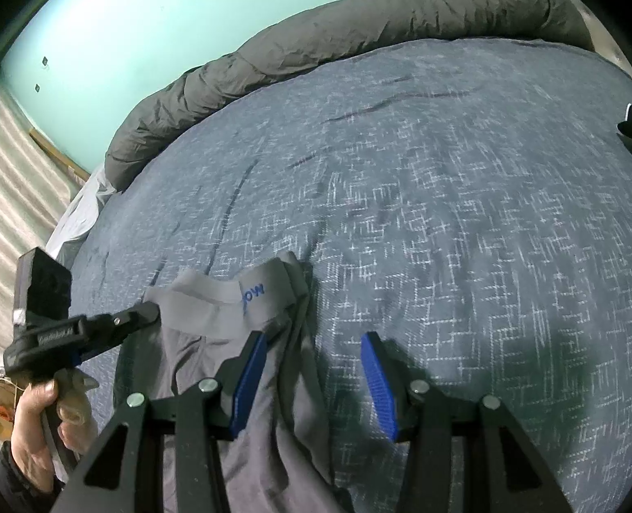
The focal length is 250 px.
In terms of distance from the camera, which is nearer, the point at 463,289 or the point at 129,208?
the point at 463,289

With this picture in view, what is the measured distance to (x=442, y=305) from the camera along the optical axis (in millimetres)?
125

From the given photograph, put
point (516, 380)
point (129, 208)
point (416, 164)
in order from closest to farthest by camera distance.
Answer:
point (516, 380), point (416, 164), point (129, 208)

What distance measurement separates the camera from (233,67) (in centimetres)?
55.4

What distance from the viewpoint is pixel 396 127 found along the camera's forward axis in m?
0.231

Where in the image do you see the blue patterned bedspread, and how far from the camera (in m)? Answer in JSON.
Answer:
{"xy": [437, 198], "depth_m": 0.163}

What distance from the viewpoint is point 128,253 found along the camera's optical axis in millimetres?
377

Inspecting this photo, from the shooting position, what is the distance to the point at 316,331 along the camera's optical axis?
15.0 centimetres

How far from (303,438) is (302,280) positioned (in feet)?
0.320

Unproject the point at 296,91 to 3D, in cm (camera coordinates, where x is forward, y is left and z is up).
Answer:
(44.9, 4.0, 34.9)

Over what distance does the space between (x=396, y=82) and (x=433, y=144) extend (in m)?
0.192

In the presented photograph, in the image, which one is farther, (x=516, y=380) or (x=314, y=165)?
(x=314, y=165)

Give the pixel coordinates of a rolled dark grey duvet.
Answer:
(314,42)

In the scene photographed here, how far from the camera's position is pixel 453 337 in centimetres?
11.3

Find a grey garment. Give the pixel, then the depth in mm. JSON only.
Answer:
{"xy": [228, 292], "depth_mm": 186}

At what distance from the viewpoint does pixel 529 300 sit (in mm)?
100

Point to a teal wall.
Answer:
(109,46)

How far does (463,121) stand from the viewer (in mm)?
197

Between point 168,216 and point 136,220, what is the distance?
19.3 cm

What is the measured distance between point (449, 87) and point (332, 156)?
200 millimetres

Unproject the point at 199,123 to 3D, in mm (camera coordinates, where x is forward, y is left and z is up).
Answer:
(655, 360, 425)
